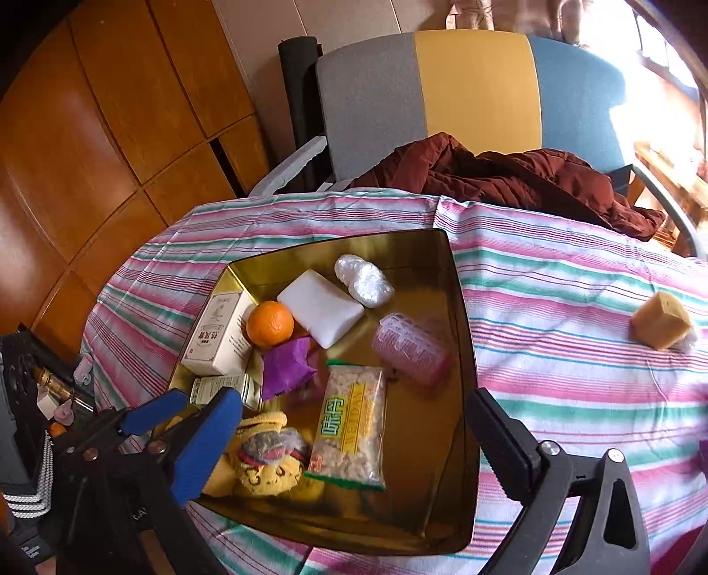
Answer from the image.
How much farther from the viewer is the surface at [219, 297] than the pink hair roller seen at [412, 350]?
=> 0.084 meters
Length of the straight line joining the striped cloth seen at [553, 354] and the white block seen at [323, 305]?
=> 0.236 meters
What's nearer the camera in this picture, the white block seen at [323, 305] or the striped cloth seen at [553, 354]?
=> the striped cloth
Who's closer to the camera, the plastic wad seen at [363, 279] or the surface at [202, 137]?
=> the plastic wad seen at [363, 279]
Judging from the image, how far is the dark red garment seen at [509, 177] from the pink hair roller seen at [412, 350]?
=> 0.412 meters
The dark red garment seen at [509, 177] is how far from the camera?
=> 0.396 meters
